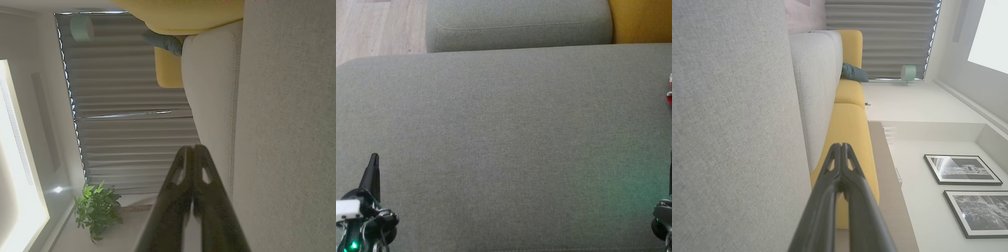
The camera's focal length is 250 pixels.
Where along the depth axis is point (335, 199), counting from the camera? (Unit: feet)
0.5
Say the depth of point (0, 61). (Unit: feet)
9.5
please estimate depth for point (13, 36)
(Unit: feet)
10.4
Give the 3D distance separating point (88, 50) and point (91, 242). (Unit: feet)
9.1
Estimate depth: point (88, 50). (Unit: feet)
12.6
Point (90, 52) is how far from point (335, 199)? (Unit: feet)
13.4
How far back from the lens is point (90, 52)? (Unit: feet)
12.6
